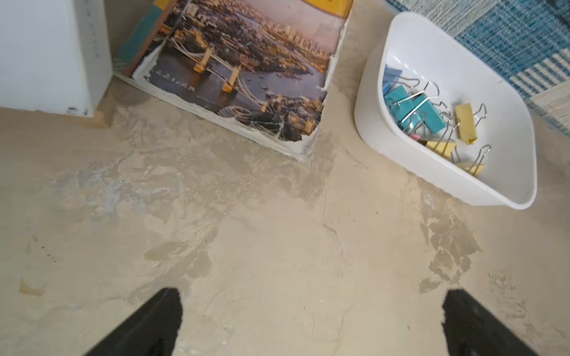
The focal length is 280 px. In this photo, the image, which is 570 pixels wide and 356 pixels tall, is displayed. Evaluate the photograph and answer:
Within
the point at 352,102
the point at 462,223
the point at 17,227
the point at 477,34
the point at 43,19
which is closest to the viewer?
the point at 43,19

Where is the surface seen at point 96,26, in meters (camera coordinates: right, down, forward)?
(-0.094, -0.072, 0.143)

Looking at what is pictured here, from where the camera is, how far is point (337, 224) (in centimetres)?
27.9

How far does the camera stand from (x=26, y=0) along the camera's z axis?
0.376 feet

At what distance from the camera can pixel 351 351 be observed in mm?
260

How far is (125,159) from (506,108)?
453 mm

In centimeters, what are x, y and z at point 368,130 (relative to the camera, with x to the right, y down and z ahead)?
(8.9, -4.9, 28.4)

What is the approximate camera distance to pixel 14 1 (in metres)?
0.114

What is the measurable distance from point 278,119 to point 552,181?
1.649ft

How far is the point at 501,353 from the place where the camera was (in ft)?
0.221

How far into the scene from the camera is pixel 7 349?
191 millimetres

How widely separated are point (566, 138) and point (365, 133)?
506 millimetres

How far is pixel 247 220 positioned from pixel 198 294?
0.204 ft

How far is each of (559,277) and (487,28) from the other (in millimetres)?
367

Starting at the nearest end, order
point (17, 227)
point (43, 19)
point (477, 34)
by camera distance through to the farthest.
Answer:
point (43, 19)
point (17, 227)
point (477, 34)

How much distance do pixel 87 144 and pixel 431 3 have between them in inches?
17.90

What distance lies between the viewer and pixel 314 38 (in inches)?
11.37

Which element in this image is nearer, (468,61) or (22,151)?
(22,151)

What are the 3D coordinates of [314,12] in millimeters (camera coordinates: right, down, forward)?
(34, -176, 295)

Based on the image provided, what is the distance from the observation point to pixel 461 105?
0.359m

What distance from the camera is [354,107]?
309 mm

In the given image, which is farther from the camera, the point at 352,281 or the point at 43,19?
the point at 352,281

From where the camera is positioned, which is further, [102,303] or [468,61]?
[468,61]
